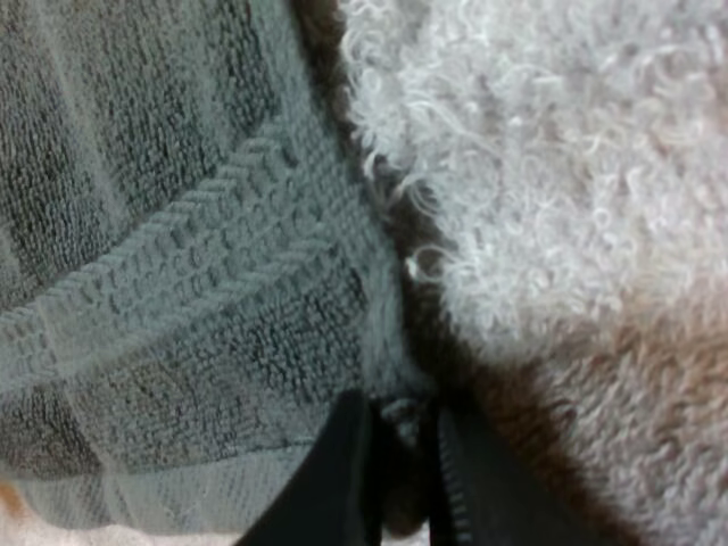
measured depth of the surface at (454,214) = 105 mm
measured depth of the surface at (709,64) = 78 mm
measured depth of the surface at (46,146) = 167 mm
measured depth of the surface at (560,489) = 102 mm
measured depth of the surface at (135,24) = 134 mm
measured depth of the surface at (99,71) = 145 mm
